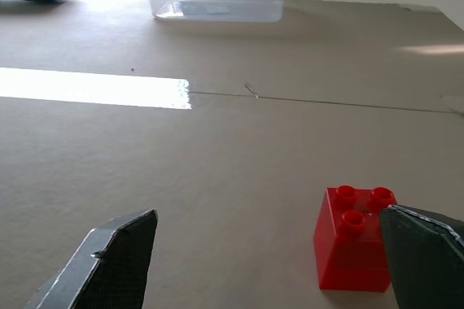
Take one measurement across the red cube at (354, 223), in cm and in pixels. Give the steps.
True span ≈ 4.6 cm
Edges: (350, 290), (357, 187)
Apparent span = √((357 - 350)² + (290 - 187)²) = 103 px
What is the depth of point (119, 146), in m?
0.209
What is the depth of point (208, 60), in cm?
32.6
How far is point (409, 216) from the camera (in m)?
0.085
